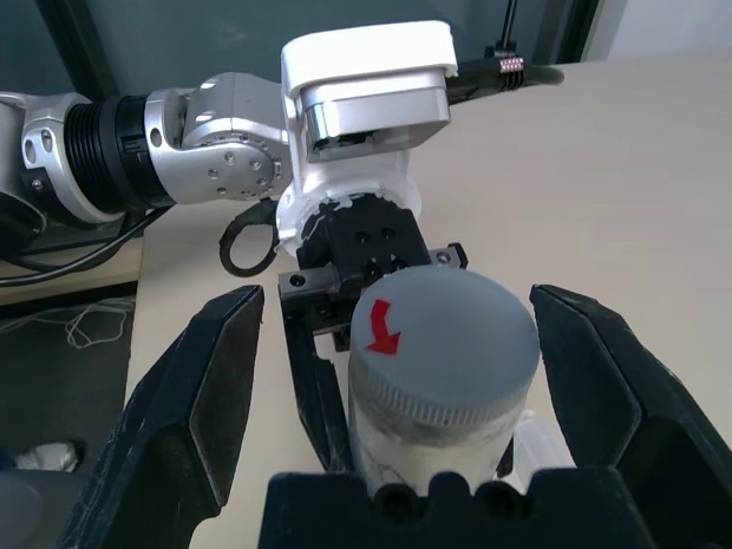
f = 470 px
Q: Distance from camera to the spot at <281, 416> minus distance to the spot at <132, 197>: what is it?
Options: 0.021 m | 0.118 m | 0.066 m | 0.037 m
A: 0.066 m
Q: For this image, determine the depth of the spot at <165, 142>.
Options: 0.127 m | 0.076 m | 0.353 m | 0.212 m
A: 0.212 m
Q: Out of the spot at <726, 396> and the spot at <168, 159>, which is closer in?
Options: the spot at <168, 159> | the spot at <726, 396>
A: the spot at <168, 159>
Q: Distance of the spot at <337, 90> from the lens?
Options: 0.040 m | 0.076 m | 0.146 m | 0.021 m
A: 0.146 m
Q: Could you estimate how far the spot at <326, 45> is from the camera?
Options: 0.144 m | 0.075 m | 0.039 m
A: 0.144 m
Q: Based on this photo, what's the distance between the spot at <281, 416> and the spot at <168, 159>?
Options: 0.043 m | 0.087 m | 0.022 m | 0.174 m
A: 0.174 m
